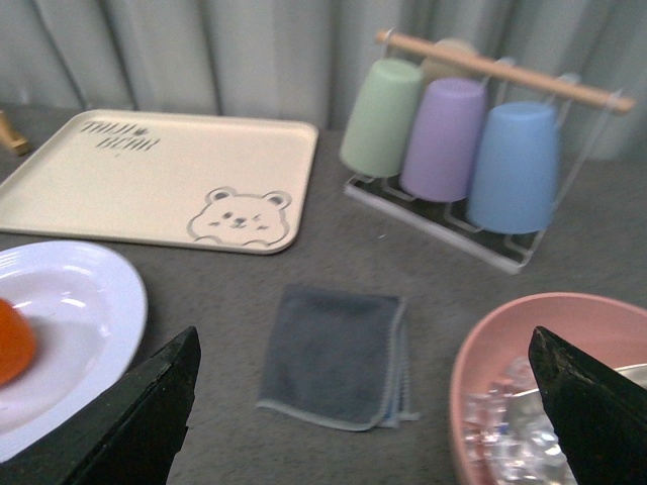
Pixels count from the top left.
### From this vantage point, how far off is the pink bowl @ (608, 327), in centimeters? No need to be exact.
Its depth is about 29 centimeters.

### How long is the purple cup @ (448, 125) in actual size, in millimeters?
120 millimeters, roughly.

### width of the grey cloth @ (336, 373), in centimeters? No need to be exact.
About 12 centimeters.

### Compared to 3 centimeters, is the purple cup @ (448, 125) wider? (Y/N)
Y

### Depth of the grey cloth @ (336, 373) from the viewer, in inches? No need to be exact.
I'd estimate 13 inches.

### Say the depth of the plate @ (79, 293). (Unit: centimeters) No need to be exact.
I'd estimate 39 centimeters.

